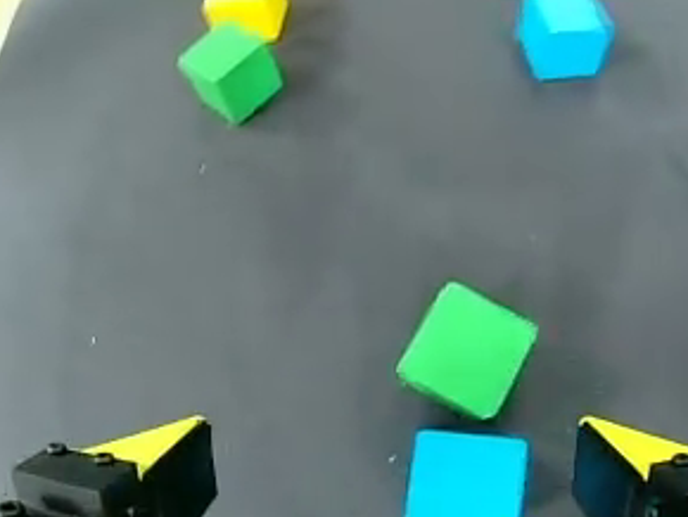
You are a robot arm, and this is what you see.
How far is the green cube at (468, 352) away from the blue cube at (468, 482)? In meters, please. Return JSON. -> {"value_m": 0.036}
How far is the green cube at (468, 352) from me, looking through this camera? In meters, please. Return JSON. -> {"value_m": 0.136}
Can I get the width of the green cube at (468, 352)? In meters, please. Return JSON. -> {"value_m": 0.030}
